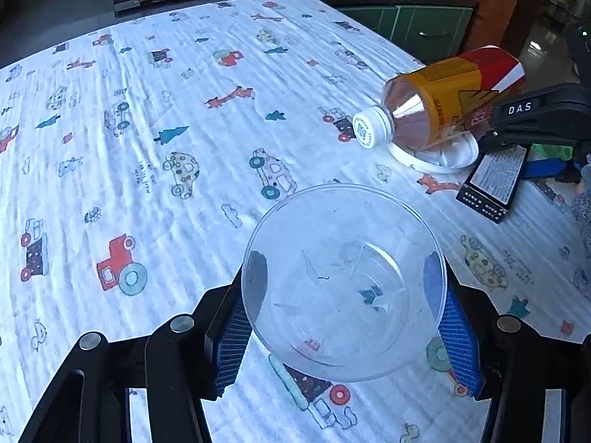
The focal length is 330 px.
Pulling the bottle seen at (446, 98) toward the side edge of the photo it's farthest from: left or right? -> Left
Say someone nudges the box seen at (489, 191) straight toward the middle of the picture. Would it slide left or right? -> Left
